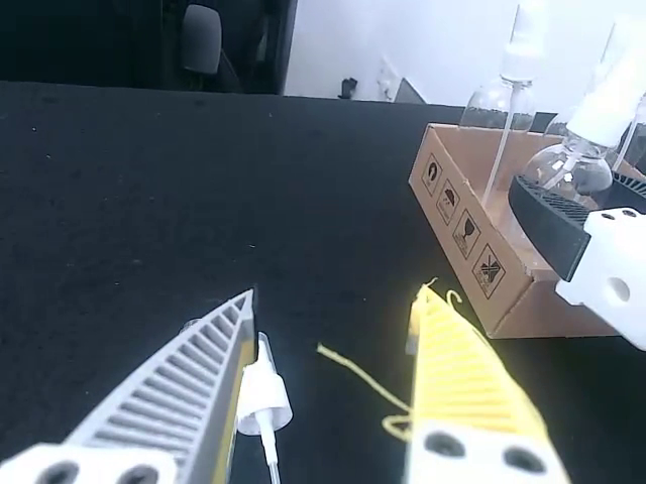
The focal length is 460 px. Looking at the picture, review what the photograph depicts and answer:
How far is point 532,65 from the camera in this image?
0.273m

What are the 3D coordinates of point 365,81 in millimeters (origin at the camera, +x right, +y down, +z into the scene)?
(204, -588, 1737)

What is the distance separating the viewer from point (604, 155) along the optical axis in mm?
232

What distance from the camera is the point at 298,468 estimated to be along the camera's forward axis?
0.632ft

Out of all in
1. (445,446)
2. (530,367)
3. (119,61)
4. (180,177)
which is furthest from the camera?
(119,61)

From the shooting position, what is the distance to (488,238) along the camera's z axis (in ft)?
0.875

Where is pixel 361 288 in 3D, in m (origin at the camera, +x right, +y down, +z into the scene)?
(0.030, 0.032, 0.275)

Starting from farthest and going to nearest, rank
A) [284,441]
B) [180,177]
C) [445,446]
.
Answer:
[180,177]
[284,441]
[445,446]

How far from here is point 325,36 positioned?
67.77 inches

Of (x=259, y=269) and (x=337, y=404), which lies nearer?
(x=337, y=404)

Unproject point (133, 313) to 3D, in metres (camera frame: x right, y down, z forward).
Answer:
(-0.092, 0.039, 0.236)

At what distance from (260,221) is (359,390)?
5.20 inches

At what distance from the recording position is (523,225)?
23.0cm

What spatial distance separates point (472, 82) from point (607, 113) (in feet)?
3.370

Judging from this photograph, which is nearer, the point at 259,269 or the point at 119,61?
the point at 259,269

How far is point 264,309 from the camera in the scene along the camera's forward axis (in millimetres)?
252

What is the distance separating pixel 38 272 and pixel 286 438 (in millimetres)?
158

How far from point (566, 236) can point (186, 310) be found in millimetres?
188

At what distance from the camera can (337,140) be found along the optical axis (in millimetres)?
405

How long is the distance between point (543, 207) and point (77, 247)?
0.816ft

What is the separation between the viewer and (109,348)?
8.65 inches

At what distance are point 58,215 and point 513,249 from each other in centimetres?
26.4
